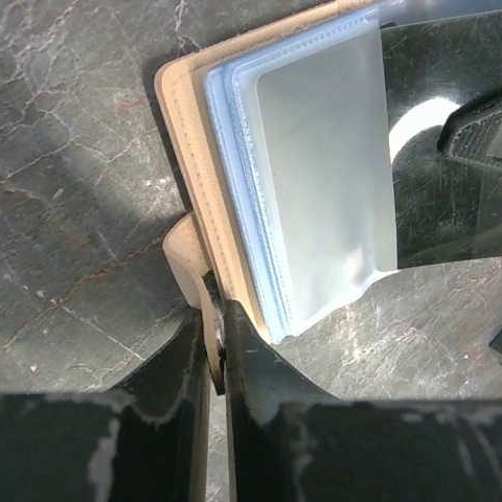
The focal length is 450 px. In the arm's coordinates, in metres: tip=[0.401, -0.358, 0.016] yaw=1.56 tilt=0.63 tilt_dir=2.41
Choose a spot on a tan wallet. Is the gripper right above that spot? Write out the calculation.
Tan wallet: pixel (201, 245)
Spot straight below the gripper: (211, 303)
Gap right in the picture ≈ -0.004 m
Gap up in the picture ≈ 0.023 m
Picture right, in the arm's axes = (cos(yaw), sin(yaw)) = (cos(1.56), sin(1.56)) = (0.011, 1.000)
Picture up, in the arm's axes = (-sin(yaw), cos(yaw)) = (-1.000, 0.011)
Move = gap right × picture right + gap up × picture up = -0.004 × (0.011, 1.000) + 0.023 × (-1.000, 0.011) = (-0.023, -0.004) m
Target = tip + move = (0.401, -0.358) + (-0.023, -0.004) = (0.378, -0.362) m
Distance to move = √((-0.023)² + (-0.004)²) = 0.023 m
Lined up (within 0.02 m)? 0.023 ≥ 0.02, so no
